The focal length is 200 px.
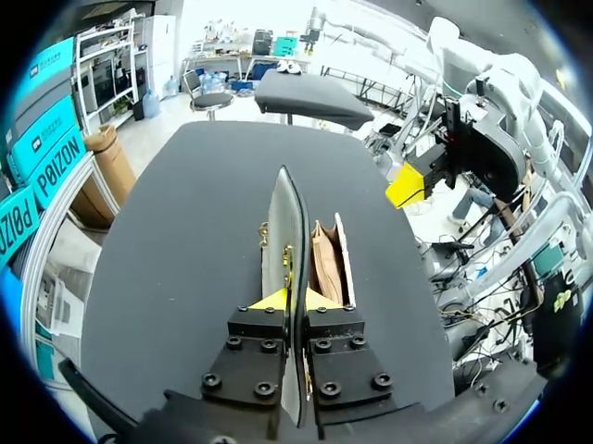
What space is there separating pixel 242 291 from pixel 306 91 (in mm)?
1242

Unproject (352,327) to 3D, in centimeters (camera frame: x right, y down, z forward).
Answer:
(2.5, 4.7, 7.4)

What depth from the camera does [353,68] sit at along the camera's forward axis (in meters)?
3.527

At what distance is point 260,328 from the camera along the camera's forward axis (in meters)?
0.074

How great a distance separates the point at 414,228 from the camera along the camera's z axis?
1602 millimetres

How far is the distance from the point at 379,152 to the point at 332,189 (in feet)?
6.216

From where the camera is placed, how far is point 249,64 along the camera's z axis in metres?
3.375

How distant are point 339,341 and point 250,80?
15.268 feet

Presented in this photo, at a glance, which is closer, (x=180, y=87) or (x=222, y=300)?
(x=222, y=300)

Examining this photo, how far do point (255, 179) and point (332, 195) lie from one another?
17.8 cm

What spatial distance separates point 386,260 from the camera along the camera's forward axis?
354 mm

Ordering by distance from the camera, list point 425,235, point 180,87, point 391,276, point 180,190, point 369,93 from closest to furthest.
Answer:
point 391,276
point 180,190
point 425,235
point 180,87
point 369,93

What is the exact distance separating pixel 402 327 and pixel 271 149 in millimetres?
531

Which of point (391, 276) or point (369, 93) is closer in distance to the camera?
point (391, 276)

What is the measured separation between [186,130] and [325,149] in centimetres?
47.4

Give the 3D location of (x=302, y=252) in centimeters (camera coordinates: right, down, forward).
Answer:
(0.3, 1.8, 10.6)

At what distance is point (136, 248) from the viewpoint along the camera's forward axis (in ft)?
0.888

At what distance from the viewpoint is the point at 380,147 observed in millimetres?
1965

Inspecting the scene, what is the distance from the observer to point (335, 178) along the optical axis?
48.5 cm

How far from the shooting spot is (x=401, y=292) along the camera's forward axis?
0.312m

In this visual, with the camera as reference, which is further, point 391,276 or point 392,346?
point 391,276

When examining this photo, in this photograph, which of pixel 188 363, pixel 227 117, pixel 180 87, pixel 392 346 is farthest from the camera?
pixel 180 87

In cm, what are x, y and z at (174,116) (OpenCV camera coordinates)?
(-194.6, -166.9, 237.3)
